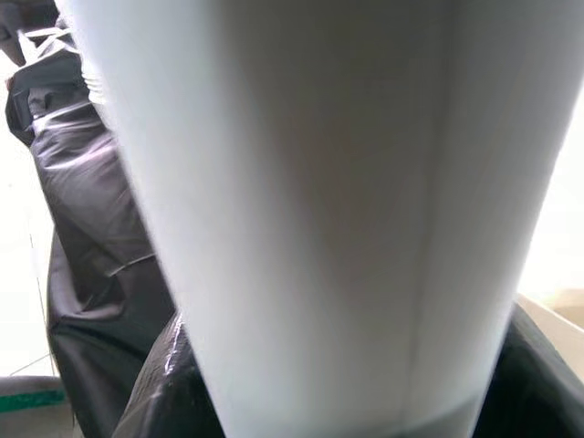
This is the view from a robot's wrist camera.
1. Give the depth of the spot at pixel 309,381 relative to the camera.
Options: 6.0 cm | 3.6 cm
6.0 cm
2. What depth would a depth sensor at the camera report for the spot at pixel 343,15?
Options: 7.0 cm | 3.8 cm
3.8 cm
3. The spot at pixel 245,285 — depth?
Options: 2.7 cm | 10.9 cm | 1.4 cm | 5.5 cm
5.5 cm
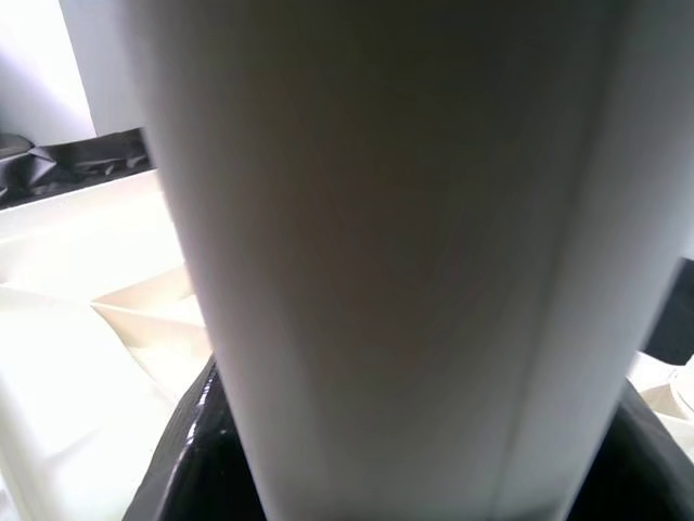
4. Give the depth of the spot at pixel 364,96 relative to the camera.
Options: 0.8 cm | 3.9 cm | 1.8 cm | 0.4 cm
3.9 cm
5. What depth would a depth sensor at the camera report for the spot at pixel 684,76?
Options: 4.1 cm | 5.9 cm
4.1 cm
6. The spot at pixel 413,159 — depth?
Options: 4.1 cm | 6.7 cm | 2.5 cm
4.1 cm
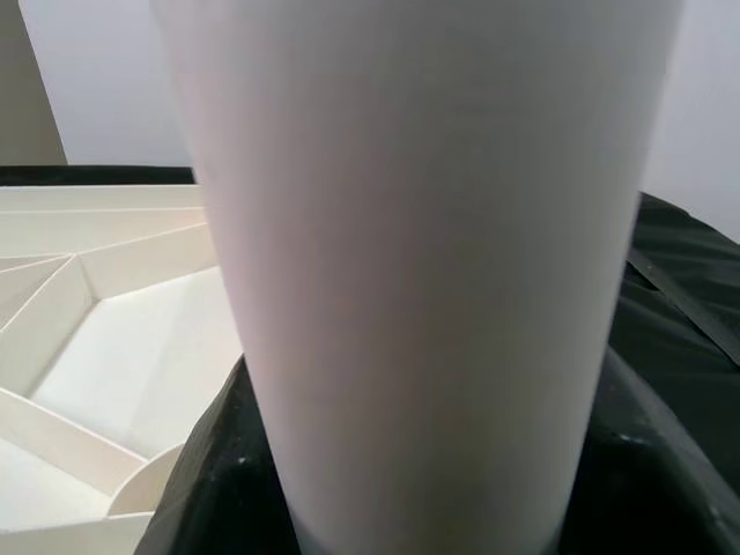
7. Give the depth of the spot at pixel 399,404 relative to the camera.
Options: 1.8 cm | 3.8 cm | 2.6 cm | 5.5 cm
5.5 cm
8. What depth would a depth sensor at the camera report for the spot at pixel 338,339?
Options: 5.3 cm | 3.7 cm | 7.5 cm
5.3 cm
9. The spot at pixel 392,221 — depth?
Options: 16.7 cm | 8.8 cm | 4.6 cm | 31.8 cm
4.6 cm
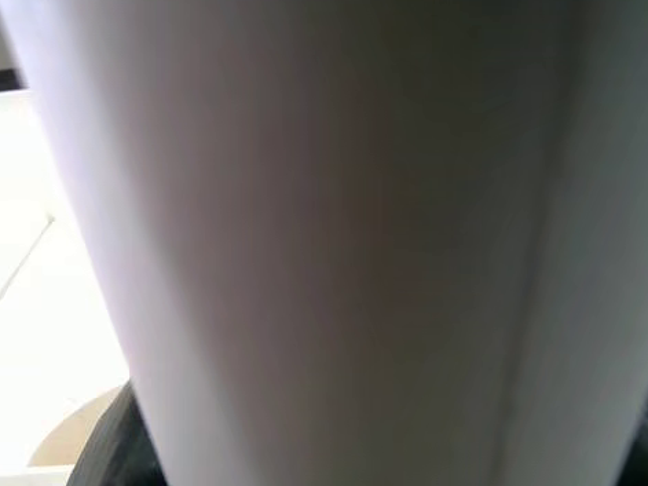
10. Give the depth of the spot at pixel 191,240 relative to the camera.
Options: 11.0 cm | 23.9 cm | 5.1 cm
5.1 cm
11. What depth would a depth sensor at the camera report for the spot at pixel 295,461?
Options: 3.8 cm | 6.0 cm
6.0 cm
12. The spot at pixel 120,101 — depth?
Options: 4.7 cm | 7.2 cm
4.7 cm
